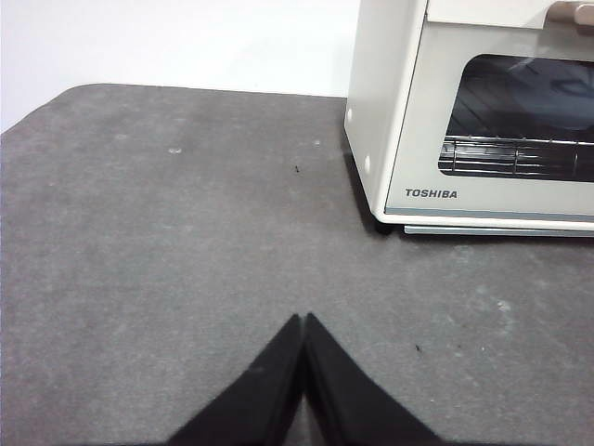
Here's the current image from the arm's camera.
Which way to the handle located at (570, 14) from the tool tip, left or right?
Right, judging by the image.
How far from the camera would you say the handle located at (570, 14) is in m?
About 0.238 metres from the camera.
